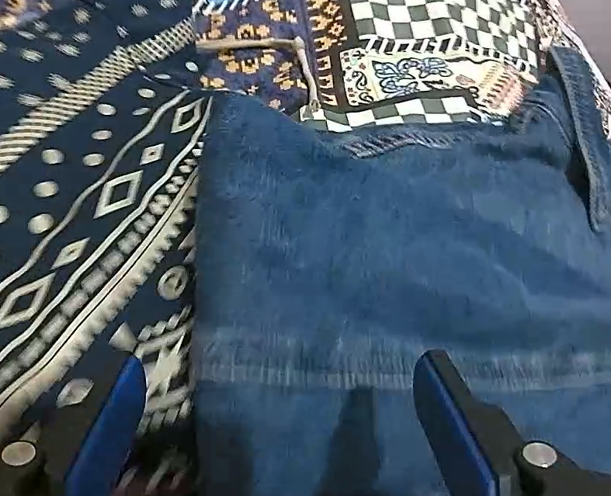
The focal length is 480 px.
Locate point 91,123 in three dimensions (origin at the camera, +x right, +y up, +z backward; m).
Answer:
(-0.099, 0.058, -0.201)

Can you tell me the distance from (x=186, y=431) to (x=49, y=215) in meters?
0.099

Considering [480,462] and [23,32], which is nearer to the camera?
[480,462]

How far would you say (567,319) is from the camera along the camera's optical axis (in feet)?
0.639

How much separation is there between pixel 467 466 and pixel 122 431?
69 mm

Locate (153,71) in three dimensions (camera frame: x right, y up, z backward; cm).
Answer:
(-8.5, 10.0, -24.7)

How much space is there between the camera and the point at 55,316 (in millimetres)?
146

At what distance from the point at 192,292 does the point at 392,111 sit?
157 millimetres

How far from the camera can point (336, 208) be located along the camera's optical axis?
0.166m

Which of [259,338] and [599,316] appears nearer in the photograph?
[259,338]

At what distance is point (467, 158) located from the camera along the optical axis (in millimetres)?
224

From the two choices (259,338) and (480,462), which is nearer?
(480,462)

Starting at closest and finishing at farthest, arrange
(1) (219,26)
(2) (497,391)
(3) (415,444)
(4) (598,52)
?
(3) (415,444) → (2) (497,391) → (1) (219,26) → (4) (598,52)

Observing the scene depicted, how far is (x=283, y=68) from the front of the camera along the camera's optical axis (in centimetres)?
29.3

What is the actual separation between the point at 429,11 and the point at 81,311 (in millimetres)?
294

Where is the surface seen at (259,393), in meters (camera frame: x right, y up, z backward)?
(-0.013, -0.043, -0.134)

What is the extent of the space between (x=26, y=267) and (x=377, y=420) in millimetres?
135

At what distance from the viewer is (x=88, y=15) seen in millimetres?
239

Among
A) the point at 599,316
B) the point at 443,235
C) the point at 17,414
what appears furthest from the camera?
the point at 599,316

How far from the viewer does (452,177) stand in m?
0.214

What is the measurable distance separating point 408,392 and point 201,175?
0.328ft

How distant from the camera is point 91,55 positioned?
0.226 meters

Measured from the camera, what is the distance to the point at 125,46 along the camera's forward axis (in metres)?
0.246
